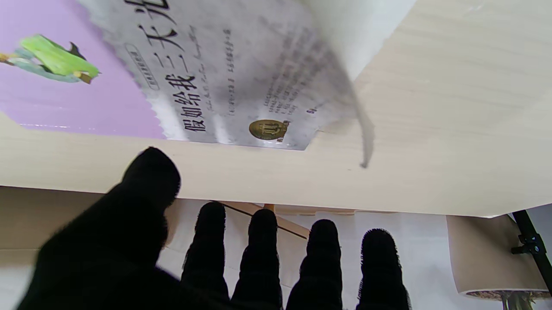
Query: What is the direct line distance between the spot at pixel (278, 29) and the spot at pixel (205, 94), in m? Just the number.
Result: 0.063
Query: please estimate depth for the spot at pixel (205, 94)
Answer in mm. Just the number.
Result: 147
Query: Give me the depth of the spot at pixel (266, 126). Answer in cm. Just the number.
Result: 17.7
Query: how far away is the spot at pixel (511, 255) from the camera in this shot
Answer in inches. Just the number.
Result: 17.5
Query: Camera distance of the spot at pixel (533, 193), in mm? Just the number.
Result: 289
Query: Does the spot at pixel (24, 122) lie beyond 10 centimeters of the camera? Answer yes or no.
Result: yes
